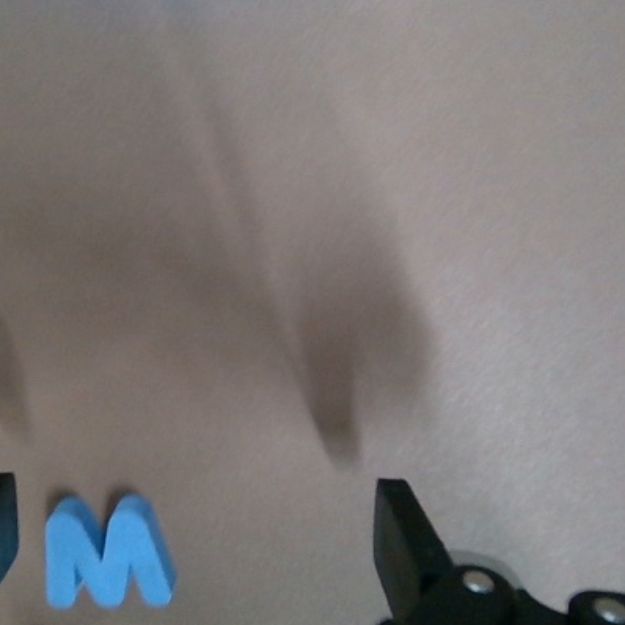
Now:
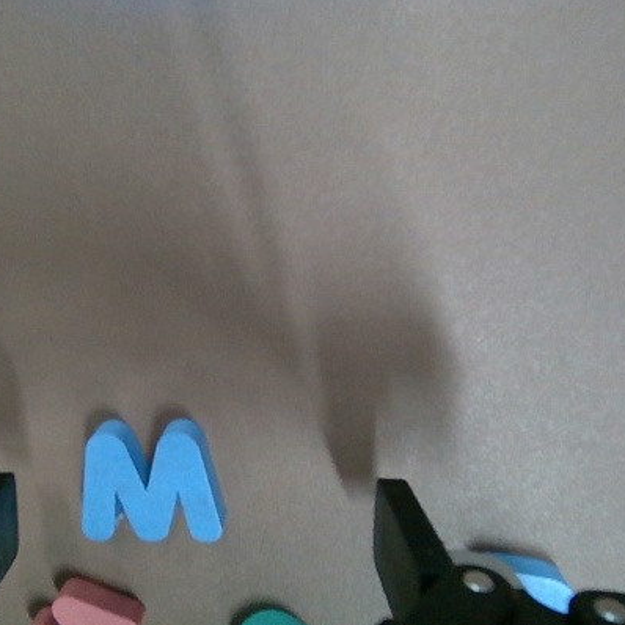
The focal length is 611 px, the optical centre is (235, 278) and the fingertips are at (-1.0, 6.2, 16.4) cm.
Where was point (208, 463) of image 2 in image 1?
[156, 534]
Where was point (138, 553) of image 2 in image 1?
[99, 616]
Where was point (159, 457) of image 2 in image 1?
[111, 534]
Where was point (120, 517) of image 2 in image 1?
[79, 586]
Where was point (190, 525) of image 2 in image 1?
[143, 591]
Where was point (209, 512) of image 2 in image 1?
[159, 579]
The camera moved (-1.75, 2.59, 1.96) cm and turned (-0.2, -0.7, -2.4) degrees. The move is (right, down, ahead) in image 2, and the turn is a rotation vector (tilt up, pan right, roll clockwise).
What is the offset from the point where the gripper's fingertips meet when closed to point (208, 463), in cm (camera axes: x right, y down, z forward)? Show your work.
In image 1: (156, 534)
Lens distortion: small
Corrected for the turn = (156, 534) rotated by (0.2, 0.7, 2.4) degrees = (153, 528)
Parallax in y = 528 - 463 = 65 px
Pixels from centre = 528 - 278 = 250 px
Depth = (focal length * move down - pixels from centre * move ahead) / parallax = (611 * 2.59 - 250 * 1.96) / 65 = (1582.49 - 490) / 65 = 1092.49 / 65 = 16.8 cm
Right of the camera = (x - centre x) * depth / focal length = (208 - 235) * 16.8 / 611 = -0.7 cm
Down from the camera = (y - centre y) * depth / focal length = (463 - 278) * 16.8 / 611 = 5.1 cm
Offset = (right, down, depth) - fingertips = (-0.7, 5.1, 16.8) - (-1.0, 6.2, 16.4) = (0.3, -1.1, 0.4) cm
Would the fingertips close on that exact spot? maybe
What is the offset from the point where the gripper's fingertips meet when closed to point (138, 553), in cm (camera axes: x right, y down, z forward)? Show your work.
In image 1: (99, 616)
Lens distortion: small
Corrected for the turn = (99, 616) rotated by (0.2, 0.7, 2.4) degrees = (93, 606)
Parallax in y = 606 - 553 = 53 px
Pixels from centre = 606 - 278 = 328 px
Depth = (focal length * move down - pixels from centre * move ahead) / parallax = (611 * 2.59 - 328 * 1.96) / 53 = (1582.49 - 642.88) / 53 = 939.61 / 53 = 17.7 cm
Right of the camera = (x - centre x) * depth / focal length = (138 - 235) * 17.7 / 611 = -2.8 cm
Down from the camera = (y - centre y) * depth / focal length = (553 - 278) * 17.7 / 611 = 8.0 cm
Offset = (right, down, depth) - fingertips = (-2.8, 8.0, 17.7) - (-1.0, 6.2, 16.4) = (-1.8, 1.8, 1.3) cm
Would the fingertips close on that exact spot? no
